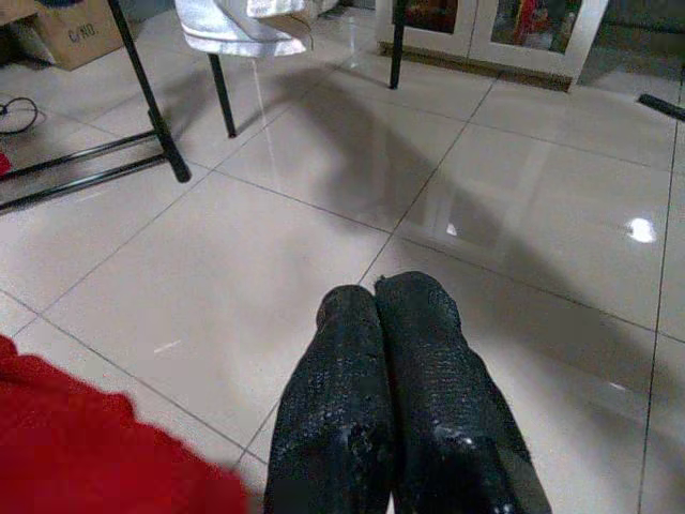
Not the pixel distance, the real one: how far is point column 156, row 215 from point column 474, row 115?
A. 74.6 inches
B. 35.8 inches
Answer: B
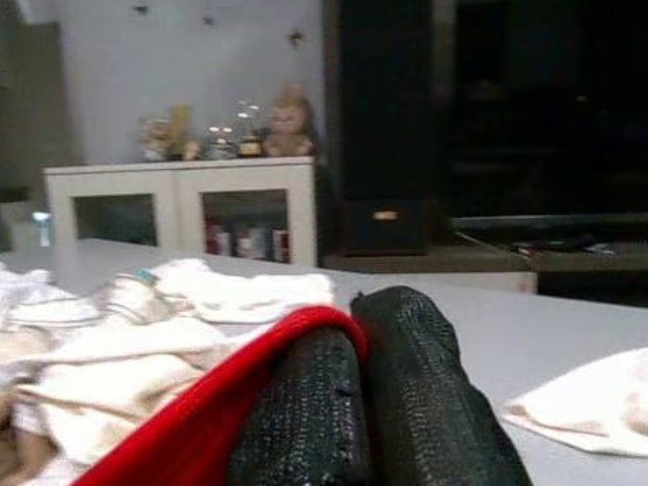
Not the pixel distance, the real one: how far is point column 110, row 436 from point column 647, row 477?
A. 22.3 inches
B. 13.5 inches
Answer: B
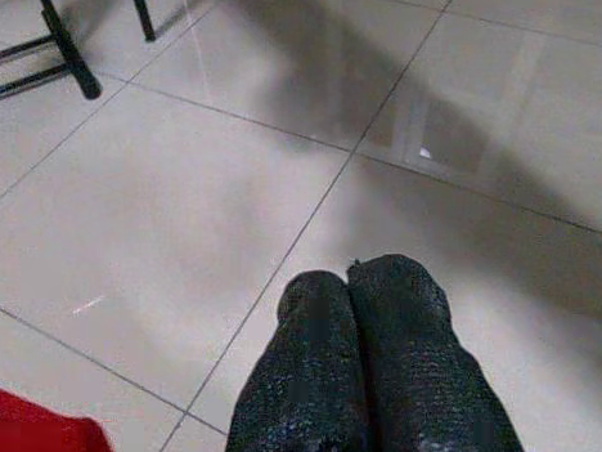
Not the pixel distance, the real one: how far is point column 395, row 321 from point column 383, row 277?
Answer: 0.5 inches
